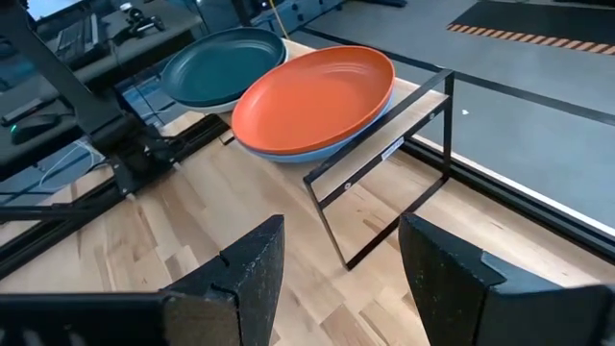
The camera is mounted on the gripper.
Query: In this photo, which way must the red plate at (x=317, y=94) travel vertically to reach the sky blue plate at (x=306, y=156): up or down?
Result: Down
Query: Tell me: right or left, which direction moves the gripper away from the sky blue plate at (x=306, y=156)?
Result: Right
